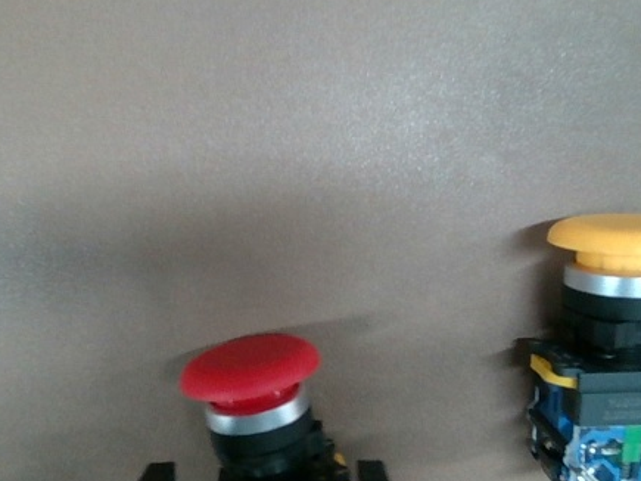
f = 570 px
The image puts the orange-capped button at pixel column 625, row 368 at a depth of 15.1 cm.
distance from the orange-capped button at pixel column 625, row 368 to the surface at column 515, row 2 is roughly 10.5 cm
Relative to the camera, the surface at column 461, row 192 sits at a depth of 17.0 cm.
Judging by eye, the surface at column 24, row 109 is 16.3 cm from the camera.
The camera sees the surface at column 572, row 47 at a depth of 16.7 cm.
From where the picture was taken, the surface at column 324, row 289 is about 17.2 cm away.
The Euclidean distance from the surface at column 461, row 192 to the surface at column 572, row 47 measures 5.0 cm.
